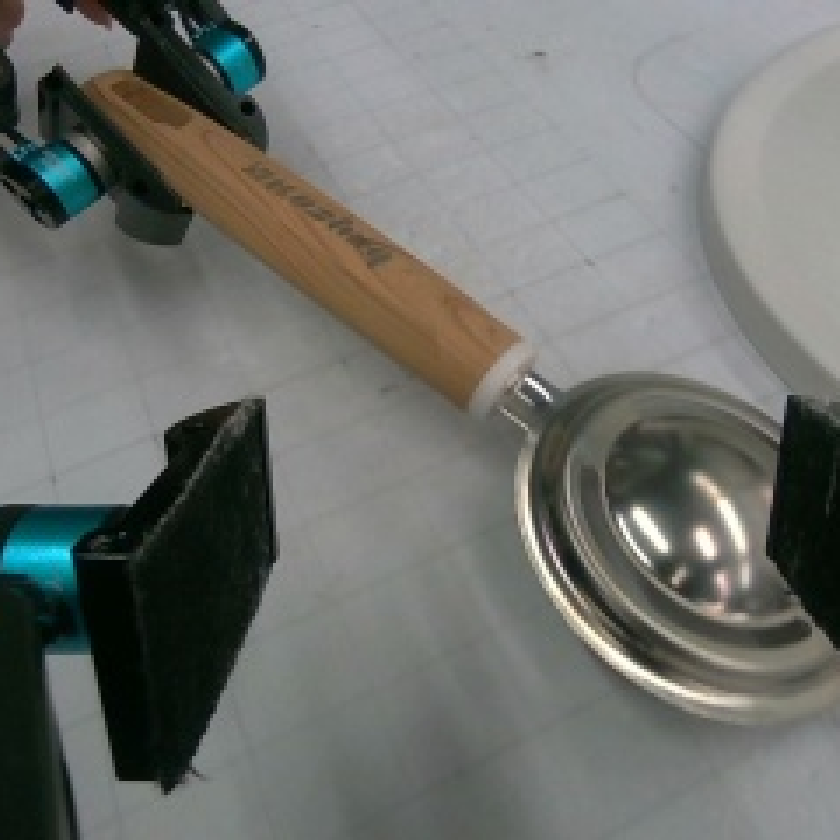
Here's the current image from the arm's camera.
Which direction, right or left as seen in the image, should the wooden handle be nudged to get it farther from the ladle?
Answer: Left
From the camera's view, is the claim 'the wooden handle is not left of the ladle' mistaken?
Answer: Yes
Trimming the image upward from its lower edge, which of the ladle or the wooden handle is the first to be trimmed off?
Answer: The ladle
